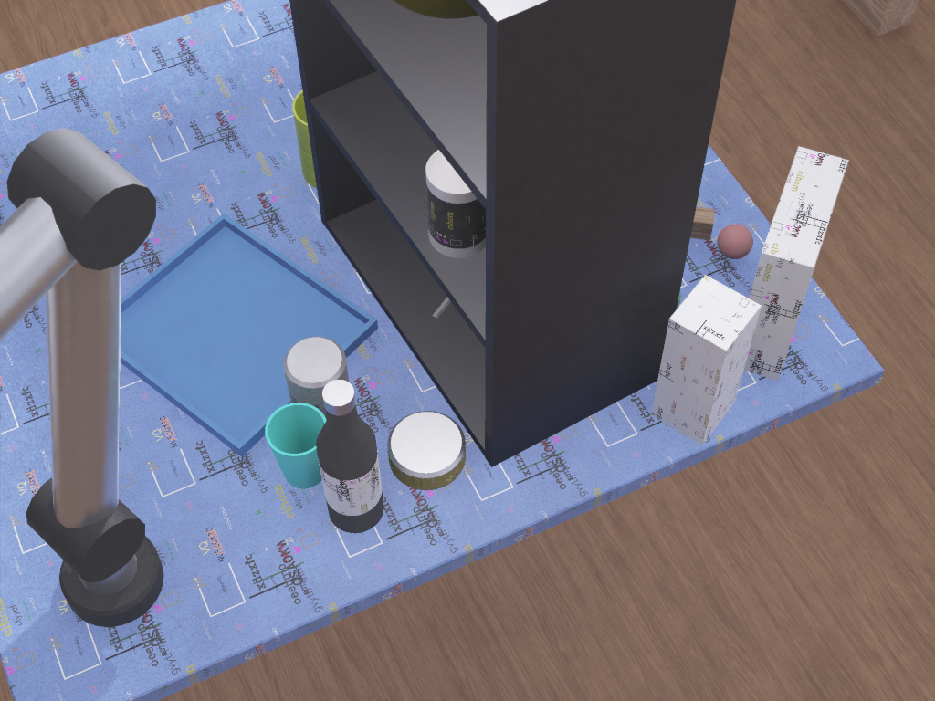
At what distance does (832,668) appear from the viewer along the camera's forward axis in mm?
2131

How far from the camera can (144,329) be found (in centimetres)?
165.6

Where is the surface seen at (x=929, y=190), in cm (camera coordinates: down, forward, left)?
(-30.2, 266.2, -87.1)

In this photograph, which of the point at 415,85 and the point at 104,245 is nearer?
the point at 104,245

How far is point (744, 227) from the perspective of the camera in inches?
66.47

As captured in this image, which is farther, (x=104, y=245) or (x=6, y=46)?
(x=6, y=46)

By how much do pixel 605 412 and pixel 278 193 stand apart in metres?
0.51

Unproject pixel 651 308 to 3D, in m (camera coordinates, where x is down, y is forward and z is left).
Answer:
(-0.043, 1.475, -0.192)

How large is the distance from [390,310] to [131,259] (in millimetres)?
331

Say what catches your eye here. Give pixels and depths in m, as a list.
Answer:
- cup [296,437]: 1.536 m
- ball [735,241]: 1.679 m

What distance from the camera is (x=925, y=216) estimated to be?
262.6cm

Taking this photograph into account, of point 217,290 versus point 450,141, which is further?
point 217,290

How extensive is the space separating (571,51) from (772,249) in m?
0.45

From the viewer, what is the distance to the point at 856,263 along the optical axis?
8.417 ft

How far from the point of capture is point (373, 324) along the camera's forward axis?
164.4cm

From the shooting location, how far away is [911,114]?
2.77 metres

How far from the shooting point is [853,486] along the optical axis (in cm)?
230.6

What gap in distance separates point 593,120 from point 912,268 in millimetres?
1556
